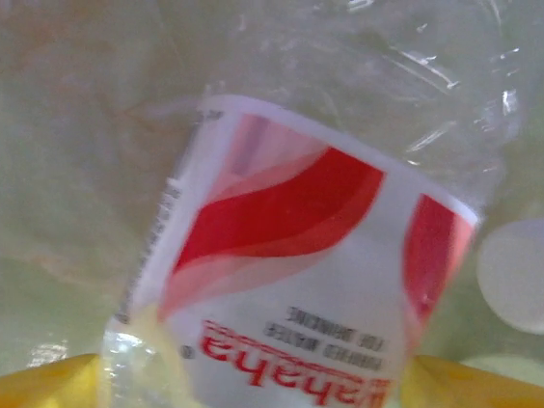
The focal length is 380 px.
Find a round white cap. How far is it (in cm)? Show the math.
Position in the image: (520, 274)
Edges: (517, 222), (517, 329)
Size in pixels = 329 − 222 = 107 px
Real size ≈ 3.1 cm
Depth = focal length × real size ÷ size in pixels = 380 × 3.1 ÷ 107 = 11.0 cm
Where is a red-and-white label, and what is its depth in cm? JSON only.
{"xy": [297, 279], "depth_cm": 5.0}
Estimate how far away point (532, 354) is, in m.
0.151
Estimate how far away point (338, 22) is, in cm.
11.6
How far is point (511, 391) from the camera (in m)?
0.071
